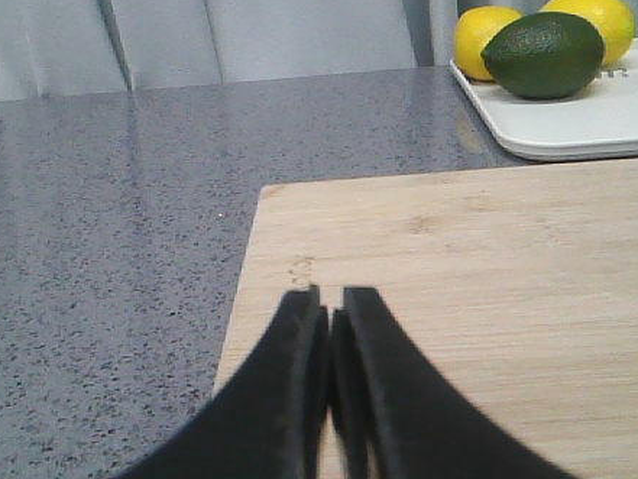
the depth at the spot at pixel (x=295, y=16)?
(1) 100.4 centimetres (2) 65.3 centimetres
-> (2)
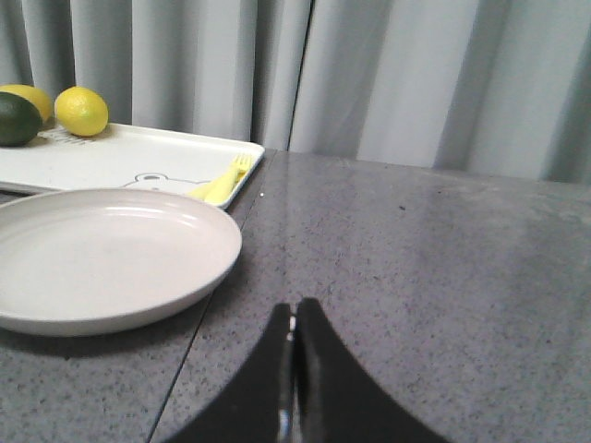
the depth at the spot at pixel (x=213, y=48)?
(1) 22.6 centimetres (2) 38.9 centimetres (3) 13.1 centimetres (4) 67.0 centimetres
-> (4)
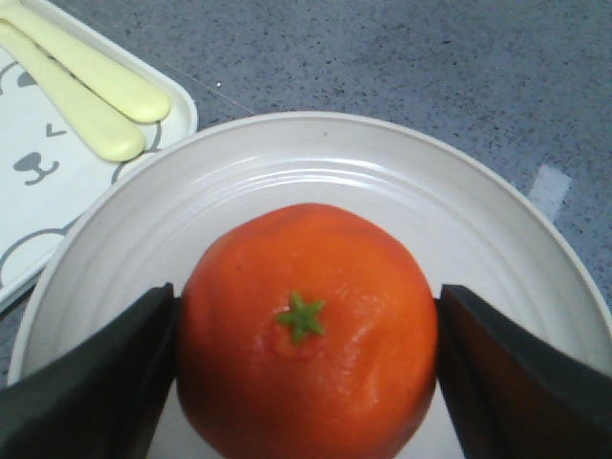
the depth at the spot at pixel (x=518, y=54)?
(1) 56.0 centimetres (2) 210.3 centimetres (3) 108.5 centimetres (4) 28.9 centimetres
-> (4)
